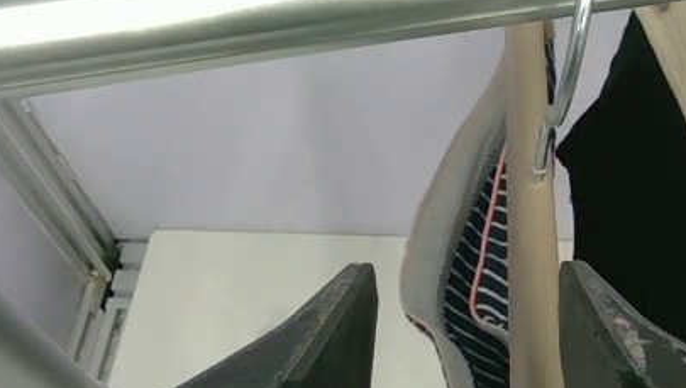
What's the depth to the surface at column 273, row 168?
64.9 cm
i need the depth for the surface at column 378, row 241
71.3 cm
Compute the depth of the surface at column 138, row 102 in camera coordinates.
59.8 cm
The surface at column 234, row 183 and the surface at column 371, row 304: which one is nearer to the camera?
the surface at column 371, row 304
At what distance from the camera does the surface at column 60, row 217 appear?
68.6 cm
